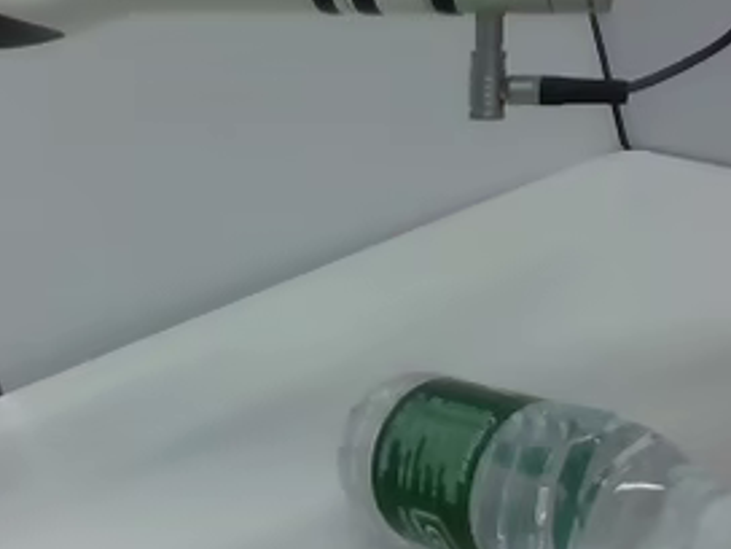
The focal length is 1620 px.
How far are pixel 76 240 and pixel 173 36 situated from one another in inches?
4.98

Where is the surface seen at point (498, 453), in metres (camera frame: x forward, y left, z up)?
(0.508, -0.041, -0.056)

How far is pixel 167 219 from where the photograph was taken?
924 mm

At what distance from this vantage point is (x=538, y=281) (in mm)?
819

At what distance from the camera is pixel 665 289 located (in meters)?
0.76

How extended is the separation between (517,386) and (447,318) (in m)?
0.11

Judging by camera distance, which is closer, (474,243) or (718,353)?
(718,353)

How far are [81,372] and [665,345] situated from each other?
0.34 m

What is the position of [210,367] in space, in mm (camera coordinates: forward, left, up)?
(835, 80, -48)

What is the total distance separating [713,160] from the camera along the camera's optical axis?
0.92 meters

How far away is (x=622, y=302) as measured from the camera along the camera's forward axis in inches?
29.87

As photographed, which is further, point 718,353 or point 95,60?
point 95,60

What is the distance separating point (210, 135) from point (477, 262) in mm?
171

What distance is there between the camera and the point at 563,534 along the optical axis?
489 millimetres

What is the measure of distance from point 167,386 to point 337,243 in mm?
175

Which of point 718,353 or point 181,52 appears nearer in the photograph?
point 718,353

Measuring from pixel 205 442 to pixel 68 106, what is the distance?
0.24 meters

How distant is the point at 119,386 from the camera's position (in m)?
0.85

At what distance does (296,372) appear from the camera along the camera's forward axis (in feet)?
2.59

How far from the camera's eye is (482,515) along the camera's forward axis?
508 mm

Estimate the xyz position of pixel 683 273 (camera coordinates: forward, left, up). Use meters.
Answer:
(0.770, -0.150, 0.001)
